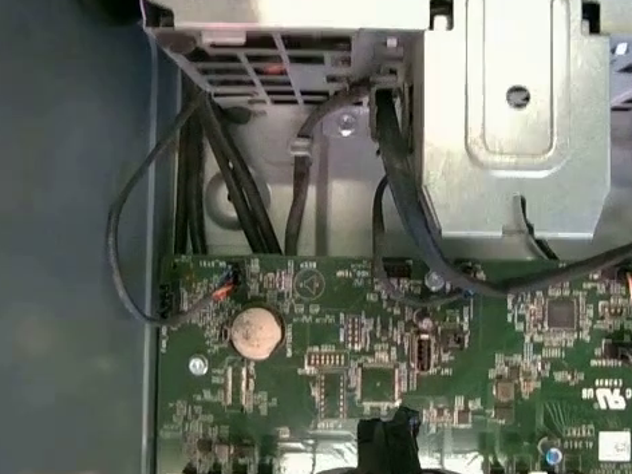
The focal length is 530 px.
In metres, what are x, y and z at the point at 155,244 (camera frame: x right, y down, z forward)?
(-0.064, 0.003, 0.217)

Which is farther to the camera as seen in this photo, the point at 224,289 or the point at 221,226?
the point at 221,226

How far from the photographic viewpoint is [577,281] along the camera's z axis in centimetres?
21.0

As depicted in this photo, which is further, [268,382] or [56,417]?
[268,382]

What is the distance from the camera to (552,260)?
211 millimetres

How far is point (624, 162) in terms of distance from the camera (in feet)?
0.728

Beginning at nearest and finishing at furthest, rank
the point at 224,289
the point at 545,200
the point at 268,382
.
1. the point at 545,200
2. the point at 224,289
3. the point at 268,382

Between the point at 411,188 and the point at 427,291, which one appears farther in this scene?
the point at 427,291

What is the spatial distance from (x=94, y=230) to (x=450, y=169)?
0.110 metres

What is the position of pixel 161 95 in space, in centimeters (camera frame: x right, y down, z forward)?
(-6.1, -5.6, 21.4)

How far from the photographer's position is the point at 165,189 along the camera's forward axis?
227 mm

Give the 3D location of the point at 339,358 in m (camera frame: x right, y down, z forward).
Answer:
(0.010, 0.049, 0.216)

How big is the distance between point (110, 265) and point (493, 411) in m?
0.156

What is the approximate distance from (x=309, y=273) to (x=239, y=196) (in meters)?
0.045

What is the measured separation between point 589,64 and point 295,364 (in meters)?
0.151

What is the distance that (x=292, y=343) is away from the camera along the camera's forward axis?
217 mm

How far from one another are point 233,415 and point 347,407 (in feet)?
0.151

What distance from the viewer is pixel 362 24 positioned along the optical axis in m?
0.135

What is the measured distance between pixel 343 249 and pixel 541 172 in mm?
111

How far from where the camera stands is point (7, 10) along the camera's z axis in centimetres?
12.5

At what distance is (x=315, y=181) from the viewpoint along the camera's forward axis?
23.2cm

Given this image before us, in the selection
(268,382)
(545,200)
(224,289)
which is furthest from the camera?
(268,382)

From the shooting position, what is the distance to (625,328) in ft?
0.686
